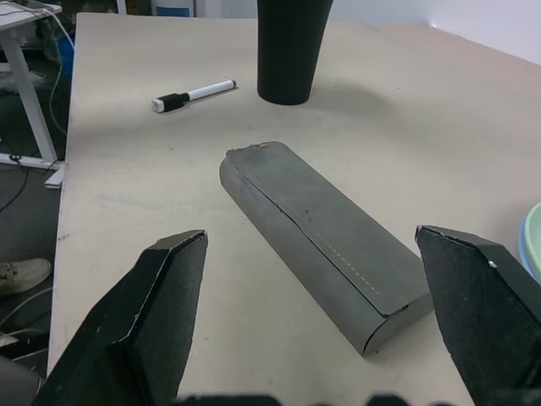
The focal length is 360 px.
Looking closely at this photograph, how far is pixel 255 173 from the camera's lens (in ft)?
0.78

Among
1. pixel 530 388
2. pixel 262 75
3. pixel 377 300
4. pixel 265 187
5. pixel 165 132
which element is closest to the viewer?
pixel 530 388

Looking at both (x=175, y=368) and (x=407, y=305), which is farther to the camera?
(x=407, y=305)

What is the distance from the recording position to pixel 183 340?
8.3 cm

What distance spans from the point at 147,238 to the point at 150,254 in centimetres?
14.7

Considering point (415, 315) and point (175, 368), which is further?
point (415, 315)

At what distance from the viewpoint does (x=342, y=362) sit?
0.17m

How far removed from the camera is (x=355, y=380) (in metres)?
0.16

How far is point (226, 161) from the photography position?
250 mm

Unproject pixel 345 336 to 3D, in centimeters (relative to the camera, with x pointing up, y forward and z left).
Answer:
(-6.5, 17.5, -3.6)

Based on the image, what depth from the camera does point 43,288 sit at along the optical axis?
0.92 m

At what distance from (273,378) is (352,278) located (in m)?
0.06

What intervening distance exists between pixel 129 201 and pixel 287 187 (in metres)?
0.11

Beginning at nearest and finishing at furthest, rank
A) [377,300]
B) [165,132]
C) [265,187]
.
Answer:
1. [377,300]
2. [265,187]
3. [165,132]

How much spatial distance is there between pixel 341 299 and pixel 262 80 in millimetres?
294

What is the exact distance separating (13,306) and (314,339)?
97.6 cm

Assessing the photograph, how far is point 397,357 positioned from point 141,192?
0.624ft

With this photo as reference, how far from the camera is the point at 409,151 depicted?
34.3cm

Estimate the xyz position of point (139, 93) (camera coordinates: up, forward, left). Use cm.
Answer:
(11.6, 38.1, 13.9)

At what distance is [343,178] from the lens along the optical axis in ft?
0.96

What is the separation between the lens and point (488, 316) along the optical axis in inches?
2.77

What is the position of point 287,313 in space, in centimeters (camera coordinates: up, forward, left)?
(-5.7, 18.3, -0.9)

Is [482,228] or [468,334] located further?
[482,228]
